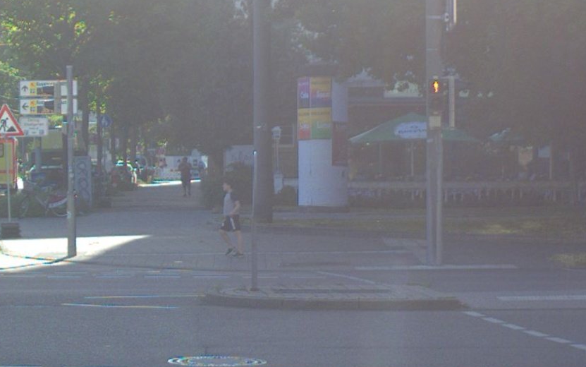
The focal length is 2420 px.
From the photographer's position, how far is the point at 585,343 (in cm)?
2078

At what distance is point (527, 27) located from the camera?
147ft

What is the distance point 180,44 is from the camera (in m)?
75.8

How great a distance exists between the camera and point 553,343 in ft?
68.3

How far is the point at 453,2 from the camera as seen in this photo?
40.7 metres
